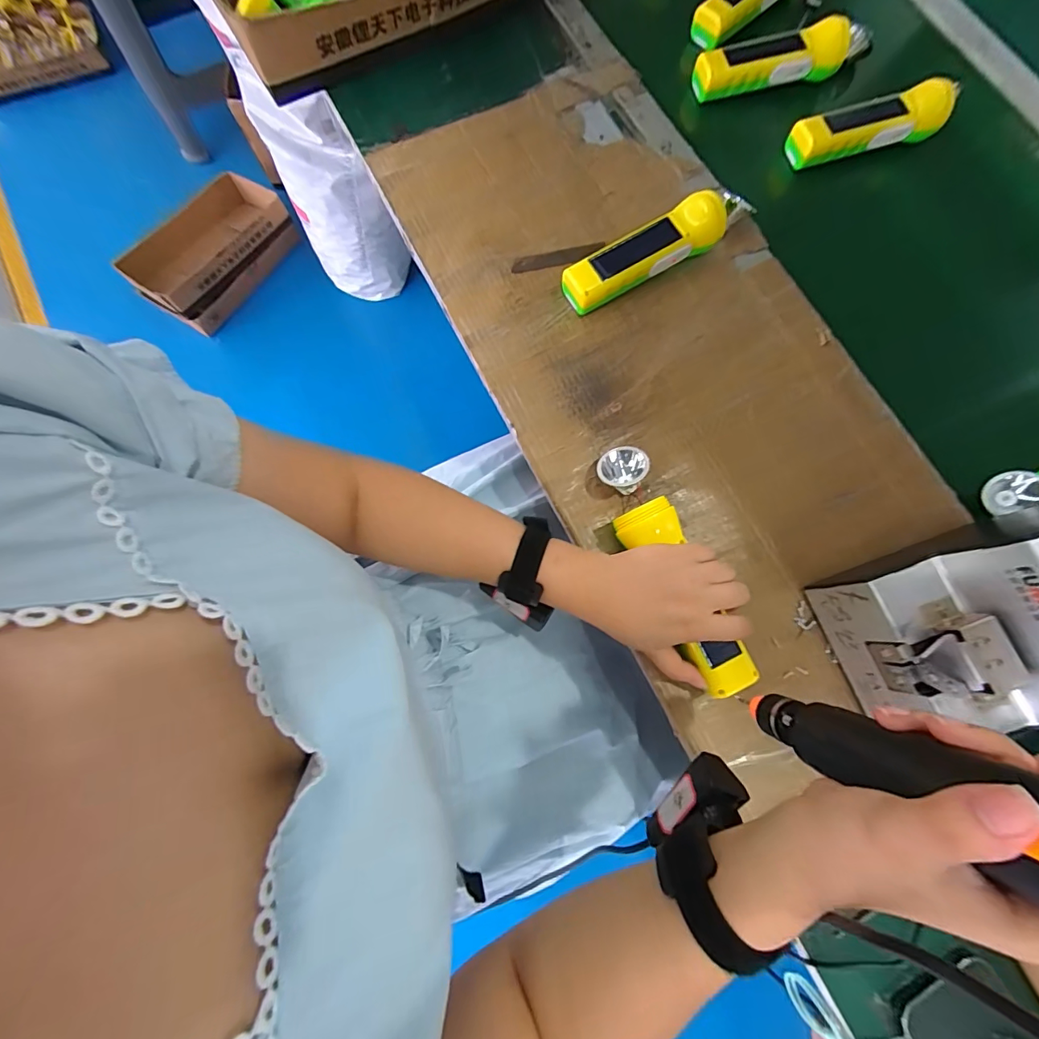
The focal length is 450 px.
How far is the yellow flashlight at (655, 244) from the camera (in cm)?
44.8
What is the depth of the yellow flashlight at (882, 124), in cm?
50.3
